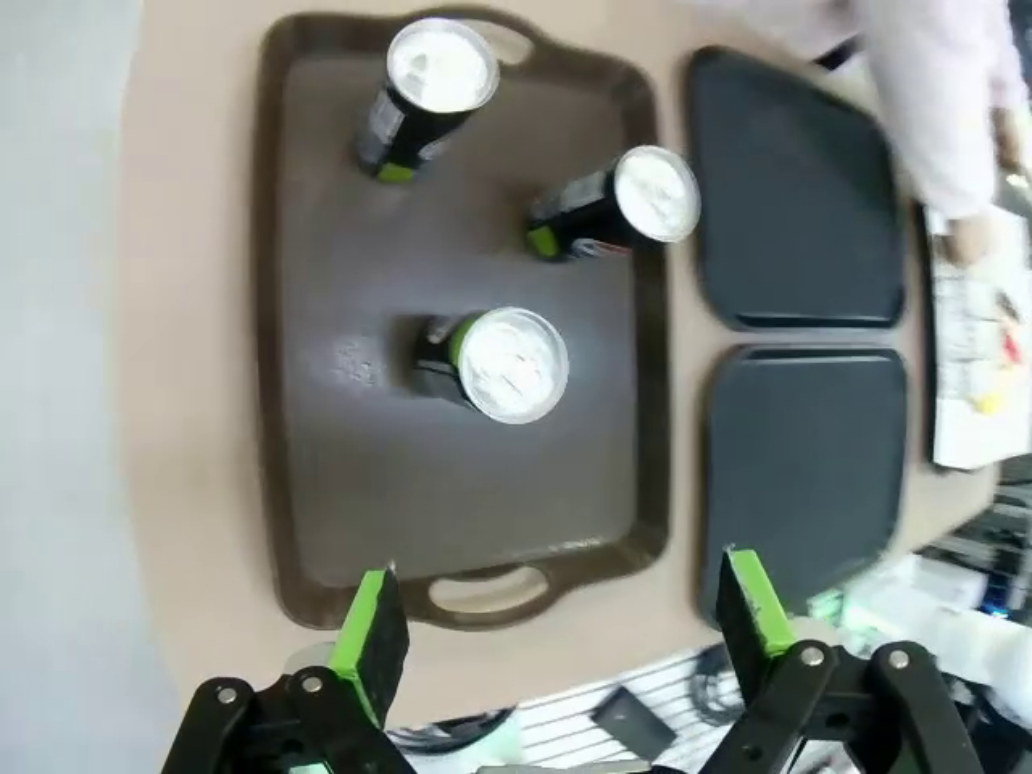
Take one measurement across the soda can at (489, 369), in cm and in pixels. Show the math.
Actual size: about 4.8 cm
Opposite edges: (474, 408), (513, 309)
Size in the image = sqrt((513 - 474)^2 + (408 - 309)^2) = 106 px
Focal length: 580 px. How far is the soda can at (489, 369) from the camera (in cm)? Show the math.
Distance = focal length * actual size / size in the image = 580 * 4.8 / 106 = 26.3 cm
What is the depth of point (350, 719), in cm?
8.3
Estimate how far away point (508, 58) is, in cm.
35.9
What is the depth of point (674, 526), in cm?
47.2
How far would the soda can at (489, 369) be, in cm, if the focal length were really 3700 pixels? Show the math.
Distance = focal length * actual size / size in the image = 3700 * 4.8 / 106 = 167.5 cm
